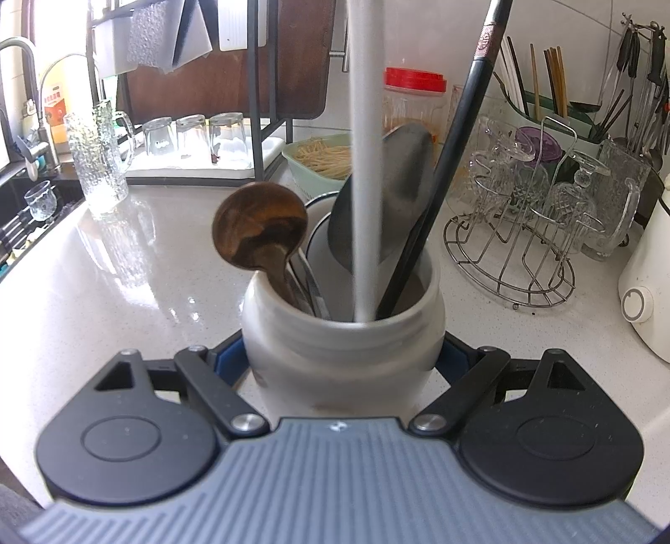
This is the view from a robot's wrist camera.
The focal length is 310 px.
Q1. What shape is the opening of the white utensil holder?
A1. Round

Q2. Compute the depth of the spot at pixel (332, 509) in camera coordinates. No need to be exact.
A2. Approx. 0.04 m

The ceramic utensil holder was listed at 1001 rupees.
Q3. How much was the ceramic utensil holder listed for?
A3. It was listed at 1001 rupees.

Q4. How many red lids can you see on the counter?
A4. Just one

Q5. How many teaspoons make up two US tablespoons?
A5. Two US tablespoons are equal to six teaspoons.

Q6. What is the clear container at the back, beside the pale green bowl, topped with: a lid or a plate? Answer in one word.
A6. Lid

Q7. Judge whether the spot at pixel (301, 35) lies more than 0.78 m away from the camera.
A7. No

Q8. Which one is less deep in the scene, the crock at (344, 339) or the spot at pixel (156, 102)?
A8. The crock at (344, 339)

